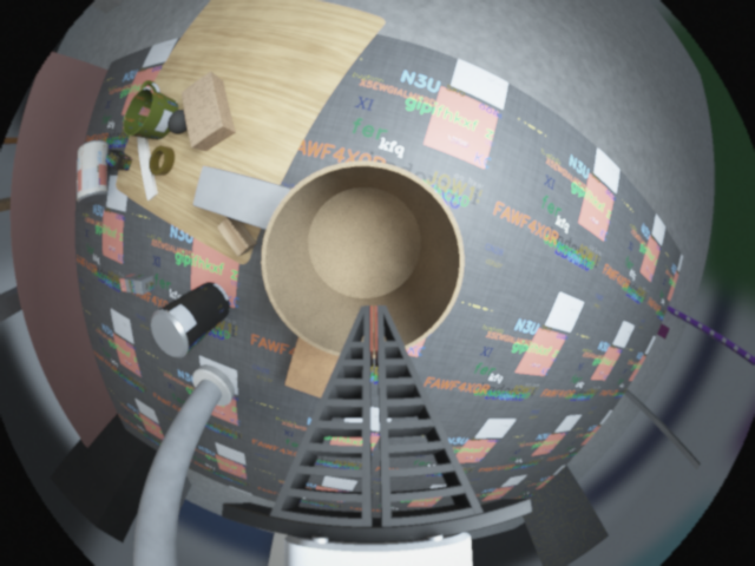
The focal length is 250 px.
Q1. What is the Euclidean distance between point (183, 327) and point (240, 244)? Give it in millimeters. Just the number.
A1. 126

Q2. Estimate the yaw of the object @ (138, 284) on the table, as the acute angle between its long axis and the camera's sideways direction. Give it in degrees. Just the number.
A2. 5

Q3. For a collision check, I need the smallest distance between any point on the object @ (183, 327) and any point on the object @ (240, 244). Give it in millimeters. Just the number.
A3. 73

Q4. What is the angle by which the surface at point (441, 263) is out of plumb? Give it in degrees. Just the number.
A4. 2

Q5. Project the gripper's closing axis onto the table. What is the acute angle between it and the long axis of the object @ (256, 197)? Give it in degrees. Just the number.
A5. 21

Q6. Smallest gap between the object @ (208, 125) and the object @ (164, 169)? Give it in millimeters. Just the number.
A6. 62

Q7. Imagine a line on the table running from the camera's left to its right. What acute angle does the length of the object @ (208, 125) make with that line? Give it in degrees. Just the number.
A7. 71

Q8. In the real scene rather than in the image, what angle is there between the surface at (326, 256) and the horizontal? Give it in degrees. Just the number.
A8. 0

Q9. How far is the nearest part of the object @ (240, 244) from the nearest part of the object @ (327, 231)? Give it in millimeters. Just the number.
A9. 69

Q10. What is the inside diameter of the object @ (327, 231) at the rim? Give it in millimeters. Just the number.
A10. 158

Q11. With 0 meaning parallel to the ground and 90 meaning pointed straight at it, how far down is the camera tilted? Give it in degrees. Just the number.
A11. 73

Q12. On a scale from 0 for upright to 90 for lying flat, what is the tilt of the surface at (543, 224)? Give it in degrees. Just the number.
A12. 90

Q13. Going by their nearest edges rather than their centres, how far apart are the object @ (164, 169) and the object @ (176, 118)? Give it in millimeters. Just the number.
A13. 25

